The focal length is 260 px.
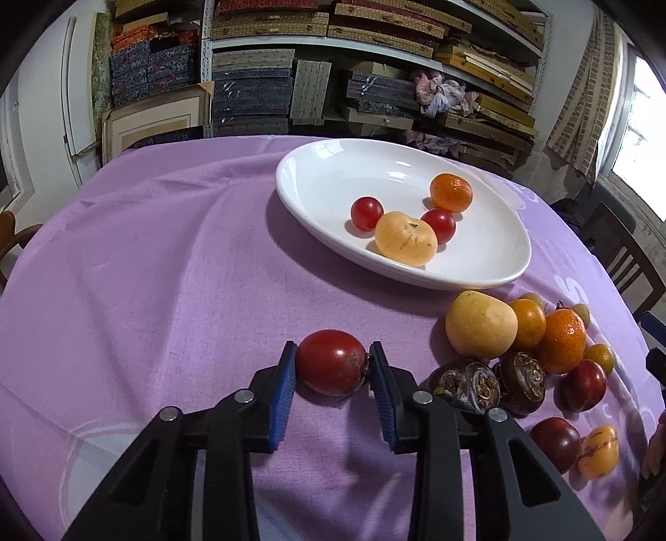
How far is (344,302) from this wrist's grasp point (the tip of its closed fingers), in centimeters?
3.7

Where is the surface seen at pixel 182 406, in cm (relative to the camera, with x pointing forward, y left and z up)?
(9.9, 7.5, -6.1)

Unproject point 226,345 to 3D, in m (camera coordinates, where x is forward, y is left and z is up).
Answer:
(0.129, 0.059, -0.034)

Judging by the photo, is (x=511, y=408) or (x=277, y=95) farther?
(x=277, y=95)

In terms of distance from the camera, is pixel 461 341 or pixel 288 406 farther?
pixel 461 341

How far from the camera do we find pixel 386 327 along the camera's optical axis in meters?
0.152

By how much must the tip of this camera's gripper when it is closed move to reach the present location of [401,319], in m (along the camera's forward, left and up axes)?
(0.026, -0.043, 0.011)

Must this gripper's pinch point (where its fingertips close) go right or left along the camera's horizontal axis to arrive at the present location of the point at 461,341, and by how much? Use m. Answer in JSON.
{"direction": "right", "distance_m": 0.070}

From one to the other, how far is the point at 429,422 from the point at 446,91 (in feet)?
4.726

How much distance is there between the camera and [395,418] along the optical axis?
2.82 inches

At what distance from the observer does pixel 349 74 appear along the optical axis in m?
0.949

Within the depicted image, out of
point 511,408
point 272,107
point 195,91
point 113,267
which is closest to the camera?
point 511,408

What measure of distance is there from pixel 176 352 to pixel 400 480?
133 millimetres

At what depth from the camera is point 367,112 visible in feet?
3.482

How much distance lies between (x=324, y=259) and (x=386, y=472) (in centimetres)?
14.2

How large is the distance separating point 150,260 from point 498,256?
0.299m

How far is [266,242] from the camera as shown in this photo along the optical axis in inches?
7.43

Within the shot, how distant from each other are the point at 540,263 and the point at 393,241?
0.736 ft

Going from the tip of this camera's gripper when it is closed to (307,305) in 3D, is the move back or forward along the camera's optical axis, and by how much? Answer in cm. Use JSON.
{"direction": "forward", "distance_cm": 2.5}

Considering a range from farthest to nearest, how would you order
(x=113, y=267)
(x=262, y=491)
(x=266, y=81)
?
(x=266, y=81), (x=113, y=267), (x=262, y=491)

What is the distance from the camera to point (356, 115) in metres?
1.071

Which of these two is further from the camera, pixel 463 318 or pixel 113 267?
pixel 113 267

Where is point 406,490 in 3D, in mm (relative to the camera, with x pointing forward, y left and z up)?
(89, -34, -99)

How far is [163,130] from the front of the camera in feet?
2.779

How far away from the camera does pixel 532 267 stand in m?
0.227

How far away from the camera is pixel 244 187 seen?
24.3cm

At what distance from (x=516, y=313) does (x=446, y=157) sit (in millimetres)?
1413
